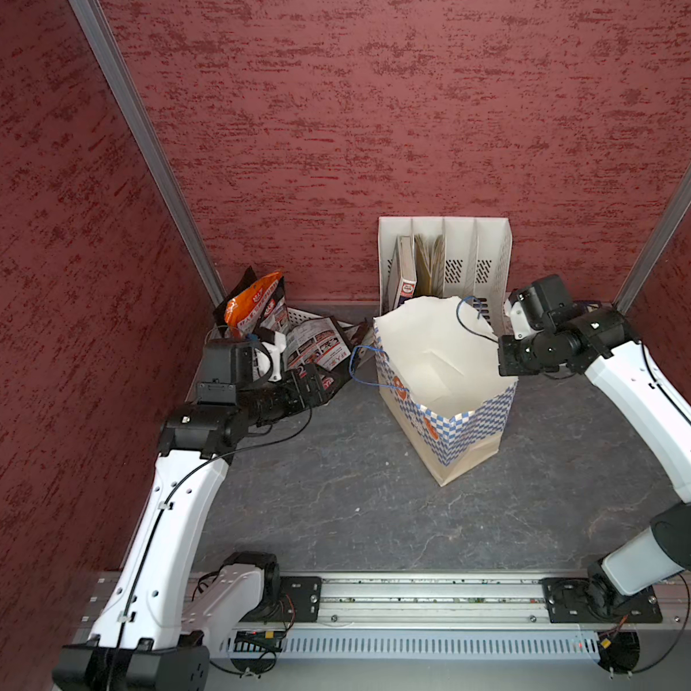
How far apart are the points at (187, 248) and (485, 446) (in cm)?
88.8
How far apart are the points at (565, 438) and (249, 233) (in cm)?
93.4
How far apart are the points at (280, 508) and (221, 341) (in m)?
0.451
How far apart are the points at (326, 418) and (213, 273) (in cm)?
54.0
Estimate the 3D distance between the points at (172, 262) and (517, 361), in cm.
84.8
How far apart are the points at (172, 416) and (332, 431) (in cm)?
51.7
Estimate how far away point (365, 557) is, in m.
0.800
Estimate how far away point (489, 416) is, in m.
0.773
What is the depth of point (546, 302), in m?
0.584
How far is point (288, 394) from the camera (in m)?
0.633
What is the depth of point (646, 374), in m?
0.488
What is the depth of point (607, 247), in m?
1.118
